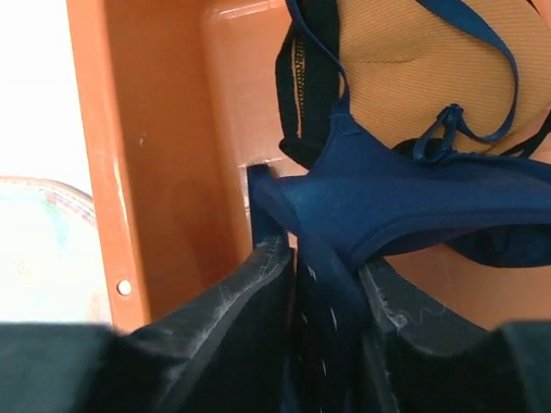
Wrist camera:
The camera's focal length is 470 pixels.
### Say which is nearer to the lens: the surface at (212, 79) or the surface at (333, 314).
the surface at (333, 314)

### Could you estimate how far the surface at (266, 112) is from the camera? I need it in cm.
about 28.9 cm

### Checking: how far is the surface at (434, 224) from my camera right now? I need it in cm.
about 12.5 cm

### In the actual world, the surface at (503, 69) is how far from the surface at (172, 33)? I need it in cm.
about 17.1 cm

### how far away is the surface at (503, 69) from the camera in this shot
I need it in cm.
about 22.1 cm

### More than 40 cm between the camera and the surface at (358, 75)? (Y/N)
N

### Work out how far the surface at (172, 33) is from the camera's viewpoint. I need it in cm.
about 25.0 cm

